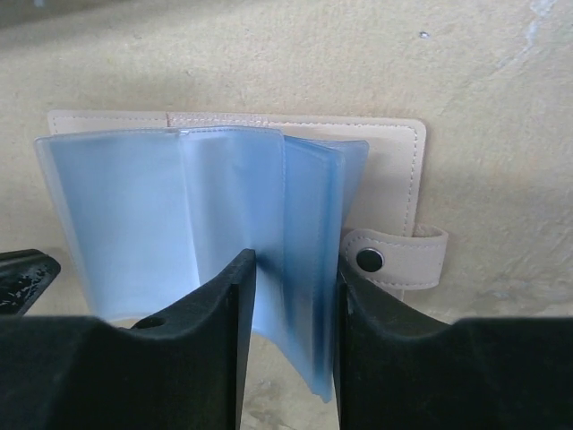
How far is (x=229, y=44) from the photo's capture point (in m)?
0.13

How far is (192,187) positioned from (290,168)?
0.164 ft

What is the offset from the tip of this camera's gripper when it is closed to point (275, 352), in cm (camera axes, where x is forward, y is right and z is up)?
(3.0, -0.8, -5.2)

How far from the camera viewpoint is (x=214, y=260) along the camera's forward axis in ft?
0.52

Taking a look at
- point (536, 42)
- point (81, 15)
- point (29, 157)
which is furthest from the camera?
point (29, 157)

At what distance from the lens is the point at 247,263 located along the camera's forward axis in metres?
0.12

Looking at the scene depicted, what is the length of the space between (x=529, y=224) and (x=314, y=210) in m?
0.09

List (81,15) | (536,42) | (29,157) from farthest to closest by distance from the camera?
(29,157)
(81,15)
(536,42)

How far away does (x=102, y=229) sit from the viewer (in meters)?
0.15

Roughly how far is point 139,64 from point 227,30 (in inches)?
1.60

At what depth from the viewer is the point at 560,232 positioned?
0.13 m

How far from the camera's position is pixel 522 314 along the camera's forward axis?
14.7 cm

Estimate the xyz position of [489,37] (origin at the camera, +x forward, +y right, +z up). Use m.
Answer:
(0.116, 0.066, 0.061)

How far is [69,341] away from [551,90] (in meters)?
0.15

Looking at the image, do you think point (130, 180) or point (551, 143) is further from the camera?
point (130, 180)

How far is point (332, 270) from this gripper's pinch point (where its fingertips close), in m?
0.04

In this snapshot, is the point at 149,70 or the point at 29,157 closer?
the point at 149,70

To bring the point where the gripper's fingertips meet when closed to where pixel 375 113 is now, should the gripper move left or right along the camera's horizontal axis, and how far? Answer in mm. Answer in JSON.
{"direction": "right", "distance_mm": 32}

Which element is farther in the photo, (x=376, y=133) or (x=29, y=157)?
(x=29, y=157)

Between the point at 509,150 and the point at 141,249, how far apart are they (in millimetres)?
155

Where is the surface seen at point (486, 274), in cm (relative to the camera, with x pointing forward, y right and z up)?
(14.4, 8.0, -2.3)

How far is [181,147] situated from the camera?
0.14 meters

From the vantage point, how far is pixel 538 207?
131 mm

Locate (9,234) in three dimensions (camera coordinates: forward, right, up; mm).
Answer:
(188, -153, -8)

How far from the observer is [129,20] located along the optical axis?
137mm

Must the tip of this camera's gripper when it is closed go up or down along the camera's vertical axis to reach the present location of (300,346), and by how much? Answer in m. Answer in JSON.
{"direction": "down", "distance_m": 0.033}

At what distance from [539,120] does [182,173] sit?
0.14 metres
